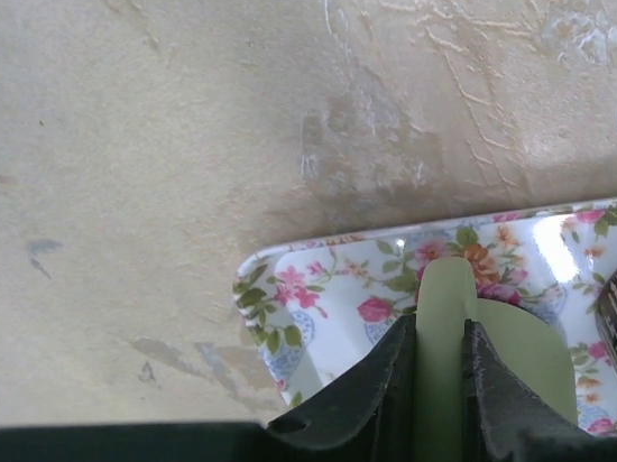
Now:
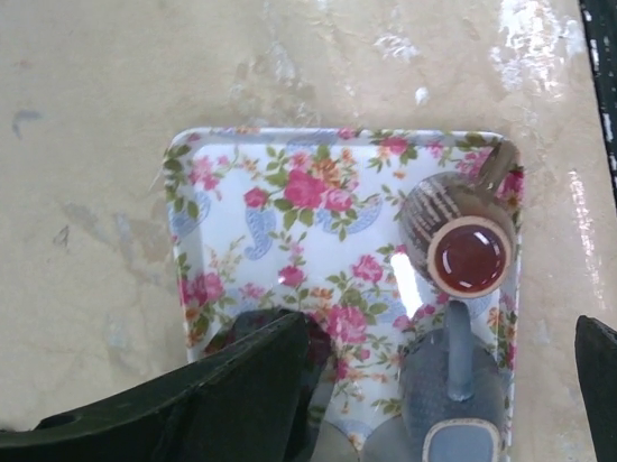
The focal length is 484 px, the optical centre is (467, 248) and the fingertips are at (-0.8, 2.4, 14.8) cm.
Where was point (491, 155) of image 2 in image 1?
out of view
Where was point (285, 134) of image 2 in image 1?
[404, 232]
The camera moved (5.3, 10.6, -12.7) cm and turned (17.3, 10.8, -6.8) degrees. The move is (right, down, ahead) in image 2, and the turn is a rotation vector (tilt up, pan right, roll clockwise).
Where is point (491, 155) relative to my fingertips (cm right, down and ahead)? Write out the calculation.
Match in image 1: out of view, so can't triangulate
Estimated depth ≈ 28.9 cm
Right of the camera = (x - centre x) × depth / focal length = (491 - 467) × 28.9 / 484 = 1.4 cm
Down from the camera = (y - centre y) × depth / focal length = (155 - 248) × 28.9 / 484 = -5.6 cm
From the fingertips = (right, down, depth) - fingertips = (1.4, -5.6, 28.9) - (-0.8, 2.4, 14.8) = (2.2, -8.0, 14.1) cm
Between the fingers? no
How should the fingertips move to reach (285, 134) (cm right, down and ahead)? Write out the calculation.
Match in image 1: (404, 232)
Lens distortion: small
Without the rotation = (404, 232) rotated by (-17.3, -10.8, 6.8) degrees = (297, 370)
Shift in y = 370 - 134 = 236 px
Pixels from centre = 370 - 248 = 122 px
Depth = (focal length × move down - pixels from centre × move ahead) / shift = (484 × 10.6 - 122 × (-12.7)) / 236 = (5130.4 - (-1549.4)) / 236 = 6679.8 / 236 = 28.3 cm
Right of the camera = (x - centre x) × depth / focal length = (285 - 467) × 28.3 / 484 = -10.6 cm
Down from the camera = (y - centre y) × depth / focal length = (134 - 248) × 28.3 / 484 = -6.7 cm
From the fingertips = (right, down, depth) - fingertips = (-10.6, -6.7, 28.3) - (-0.8, 2.4, 14.8) = (-9.8, -9.1, 13.5) cm
Between the fingers? no
